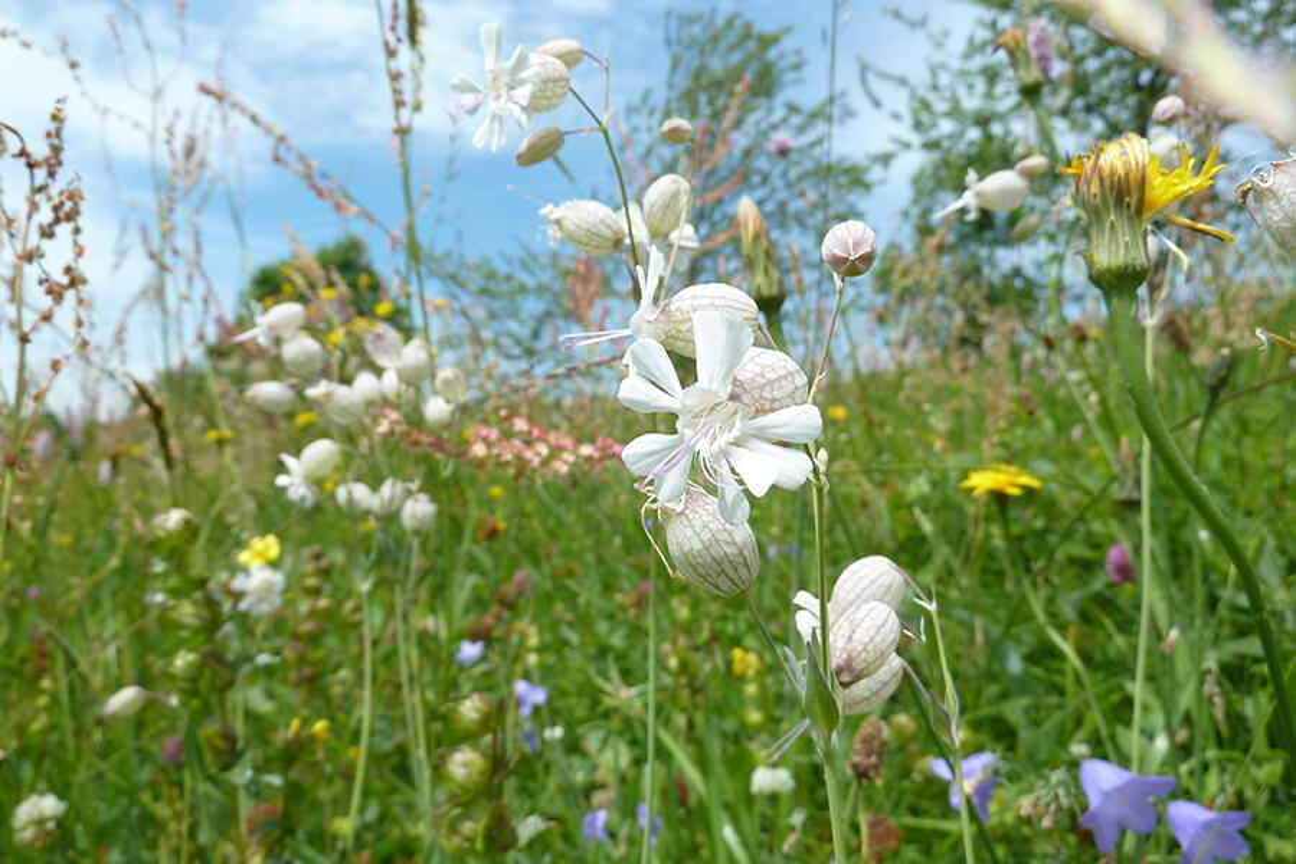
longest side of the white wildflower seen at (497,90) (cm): 2.1
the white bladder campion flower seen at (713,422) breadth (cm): 2.2
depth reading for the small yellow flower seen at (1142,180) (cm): 14.8
